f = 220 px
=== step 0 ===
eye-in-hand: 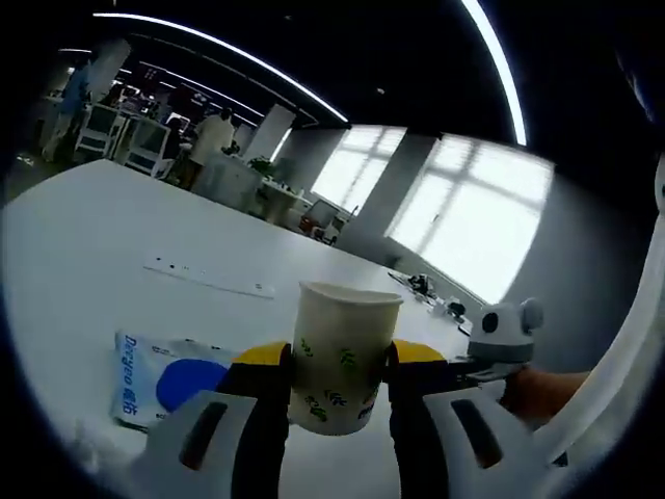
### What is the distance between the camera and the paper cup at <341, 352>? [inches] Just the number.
3.3

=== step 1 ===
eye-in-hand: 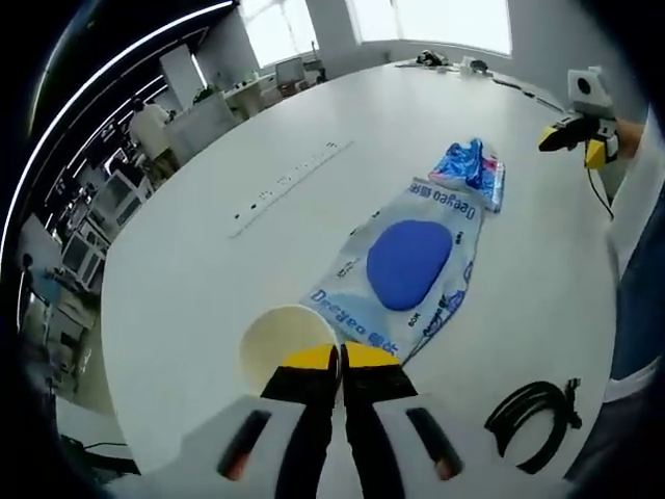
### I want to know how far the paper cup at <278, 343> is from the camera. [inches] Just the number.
4.9

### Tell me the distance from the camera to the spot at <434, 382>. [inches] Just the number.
5.8

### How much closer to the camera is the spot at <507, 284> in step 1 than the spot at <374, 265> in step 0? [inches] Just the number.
49.1

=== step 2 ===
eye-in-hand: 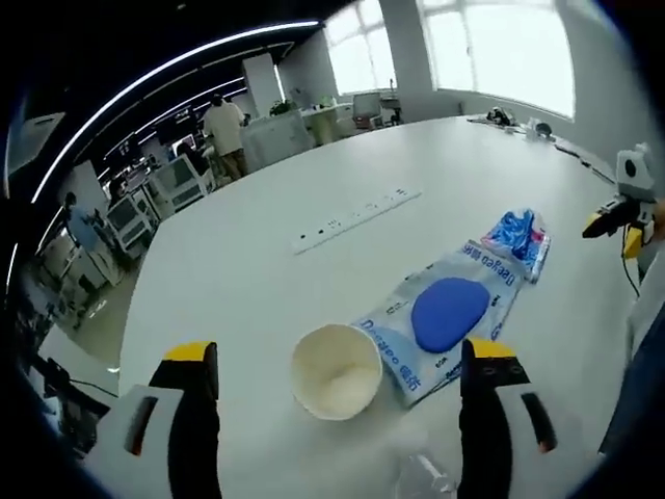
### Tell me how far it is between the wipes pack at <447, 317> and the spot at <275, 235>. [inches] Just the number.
13.1

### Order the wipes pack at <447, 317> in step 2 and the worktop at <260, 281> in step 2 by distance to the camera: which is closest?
wipes pack

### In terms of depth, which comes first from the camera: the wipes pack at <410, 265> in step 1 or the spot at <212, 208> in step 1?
wipes pack at <410, 265> in step 1

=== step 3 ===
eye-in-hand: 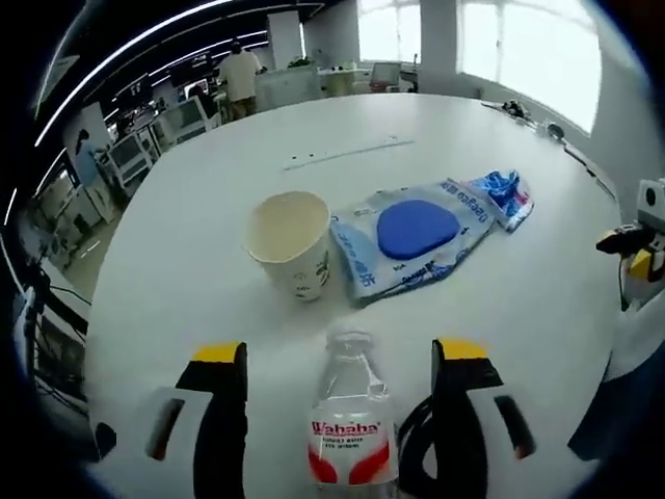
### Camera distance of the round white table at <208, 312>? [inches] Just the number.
7.6

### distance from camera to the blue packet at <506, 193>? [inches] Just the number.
10.1

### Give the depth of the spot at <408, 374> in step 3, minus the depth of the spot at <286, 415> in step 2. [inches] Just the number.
-0.9

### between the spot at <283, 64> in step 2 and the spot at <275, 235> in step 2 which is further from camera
spot at <283, 64> in step 2

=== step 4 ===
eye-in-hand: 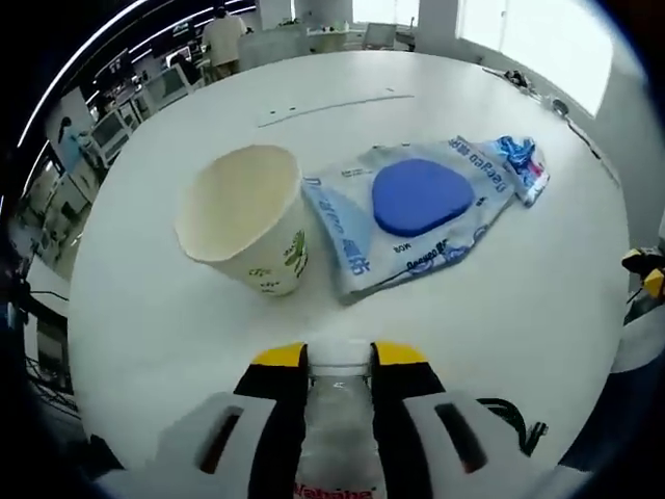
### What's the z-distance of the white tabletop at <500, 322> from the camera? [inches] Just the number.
5.0

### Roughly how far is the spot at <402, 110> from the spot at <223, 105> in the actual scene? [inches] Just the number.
14.7

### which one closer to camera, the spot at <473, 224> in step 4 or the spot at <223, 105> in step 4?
spot at <473, 224> in step 4

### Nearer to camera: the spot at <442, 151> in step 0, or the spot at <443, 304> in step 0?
spot at <443, 304> in step 0

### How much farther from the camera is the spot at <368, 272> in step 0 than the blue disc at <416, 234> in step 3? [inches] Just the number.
36.1

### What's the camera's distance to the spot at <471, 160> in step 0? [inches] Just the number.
90.1

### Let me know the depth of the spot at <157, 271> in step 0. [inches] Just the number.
11.1

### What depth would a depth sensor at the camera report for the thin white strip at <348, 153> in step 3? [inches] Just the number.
15.4

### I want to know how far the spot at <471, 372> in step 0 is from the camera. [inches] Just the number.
6.9

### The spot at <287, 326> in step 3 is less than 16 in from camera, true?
yes

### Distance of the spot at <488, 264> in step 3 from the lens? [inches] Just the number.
8.2

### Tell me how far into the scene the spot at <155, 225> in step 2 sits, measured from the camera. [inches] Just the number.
91.3

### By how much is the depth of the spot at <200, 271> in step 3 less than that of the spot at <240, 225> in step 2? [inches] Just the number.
10.1

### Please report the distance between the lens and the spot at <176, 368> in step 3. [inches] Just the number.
5.9

